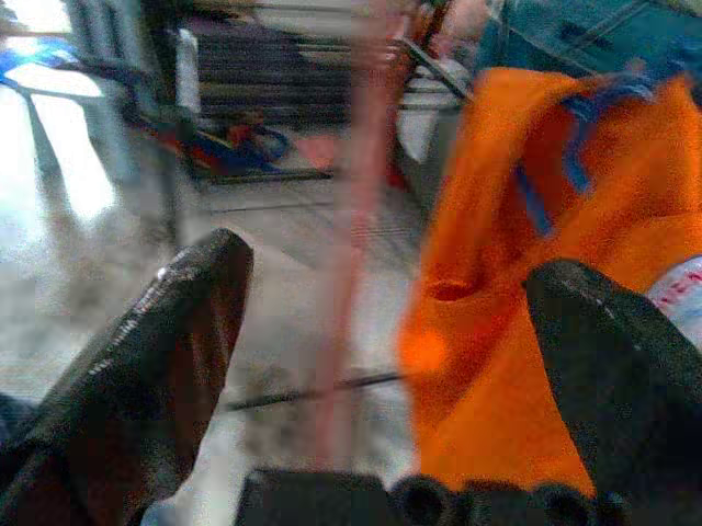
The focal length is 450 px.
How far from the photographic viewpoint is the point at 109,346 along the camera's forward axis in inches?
2.41

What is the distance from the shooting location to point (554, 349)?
92 millimetres

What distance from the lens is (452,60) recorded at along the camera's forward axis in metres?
1.10

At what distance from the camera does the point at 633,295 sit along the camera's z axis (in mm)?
78

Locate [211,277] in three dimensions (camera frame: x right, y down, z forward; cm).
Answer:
(-2.4, 0.4, 7.5)

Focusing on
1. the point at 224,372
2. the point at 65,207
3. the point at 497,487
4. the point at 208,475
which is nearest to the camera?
the point at 497,487

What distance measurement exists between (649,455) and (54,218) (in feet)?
4.48

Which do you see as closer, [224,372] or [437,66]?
[224,372]

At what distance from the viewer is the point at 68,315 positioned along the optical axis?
36.63 inches

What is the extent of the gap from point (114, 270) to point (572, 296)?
1124 millimetres

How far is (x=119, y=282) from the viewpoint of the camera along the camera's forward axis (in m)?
1.01

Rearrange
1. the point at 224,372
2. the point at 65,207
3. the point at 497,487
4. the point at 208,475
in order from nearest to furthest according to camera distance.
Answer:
the point at 497,487, the point at 224,372, the point at 208,475, the point at 65,207

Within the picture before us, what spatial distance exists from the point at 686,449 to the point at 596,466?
0.063ft

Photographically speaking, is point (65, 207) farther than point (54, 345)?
Yes

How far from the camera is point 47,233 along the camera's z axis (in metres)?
1.10

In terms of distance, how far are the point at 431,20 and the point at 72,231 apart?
1023mm

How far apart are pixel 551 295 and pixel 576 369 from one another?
0.02 meters

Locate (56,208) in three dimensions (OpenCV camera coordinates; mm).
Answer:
(-796, -126, 1177)

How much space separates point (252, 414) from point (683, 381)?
85.0 centimetres

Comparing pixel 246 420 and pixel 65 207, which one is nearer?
pixel 246 420

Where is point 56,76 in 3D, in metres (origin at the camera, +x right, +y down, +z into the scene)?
(-0.808, -0.489, 1.197)

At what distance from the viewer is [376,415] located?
2.769 ft

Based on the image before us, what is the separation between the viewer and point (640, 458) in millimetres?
67
